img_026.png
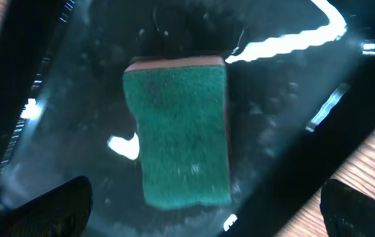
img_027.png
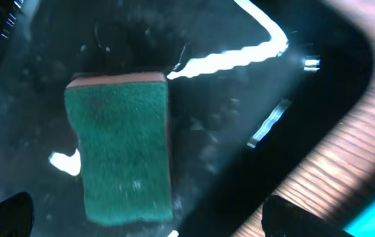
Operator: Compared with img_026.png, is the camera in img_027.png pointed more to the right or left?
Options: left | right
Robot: right
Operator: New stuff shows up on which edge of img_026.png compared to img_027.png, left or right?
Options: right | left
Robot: left
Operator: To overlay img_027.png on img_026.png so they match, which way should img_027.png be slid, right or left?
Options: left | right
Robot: right
